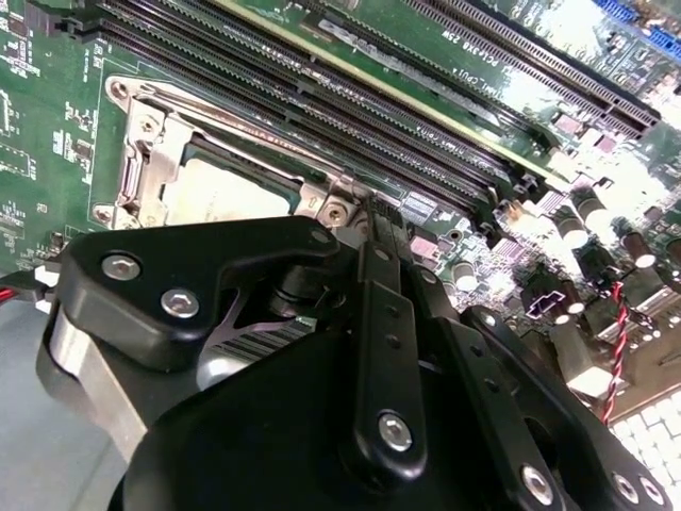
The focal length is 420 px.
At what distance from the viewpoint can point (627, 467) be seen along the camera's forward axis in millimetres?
84

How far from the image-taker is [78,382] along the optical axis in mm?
77

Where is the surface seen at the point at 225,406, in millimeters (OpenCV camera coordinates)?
(-17, 23, 64)

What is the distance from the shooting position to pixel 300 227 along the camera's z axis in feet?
0.38

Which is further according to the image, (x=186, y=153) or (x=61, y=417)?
(x=61, y=417)

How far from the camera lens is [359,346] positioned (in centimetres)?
8.0

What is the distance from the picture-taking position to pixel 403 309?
0.10 m

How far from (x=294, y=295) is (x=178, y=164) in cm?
6.8

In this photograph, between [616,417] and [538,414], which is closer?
[538,414]

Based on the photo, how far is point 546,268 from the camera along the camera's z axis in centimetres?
16.3

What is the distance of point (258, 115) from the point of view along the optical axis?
0.14m

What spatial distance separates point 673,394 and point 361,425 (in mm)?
142

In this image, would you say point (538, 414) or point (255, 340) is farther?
point (255, 340)

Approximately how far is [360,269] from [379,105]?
5.3 cm

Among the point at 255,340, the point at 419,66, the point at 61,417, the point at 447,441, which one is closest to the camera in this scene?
the point at 447,441

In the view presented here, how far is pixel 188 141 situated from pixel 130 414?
9.8 centimetres

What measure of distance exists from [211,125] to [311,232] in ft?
0.18

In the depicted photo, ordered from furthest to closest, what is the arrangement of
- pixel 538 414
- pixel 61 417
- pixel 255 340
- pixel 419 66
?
pixel 255 340 > pixel 61 417 > pixel 419 66 > pixel 538 414

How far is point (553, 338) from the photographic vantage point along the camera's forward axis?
17.9 centimetres

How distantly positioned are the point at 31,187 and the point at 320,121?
0.404 feet

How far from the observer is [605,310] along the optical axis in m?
0.16

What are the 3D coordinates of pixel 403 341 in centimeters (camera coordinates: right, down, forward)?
(1.3, 1.8, 8.6)

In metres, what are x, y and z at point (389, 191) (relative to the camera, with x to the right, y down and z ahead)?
(0.018, -0.022, 0.149)
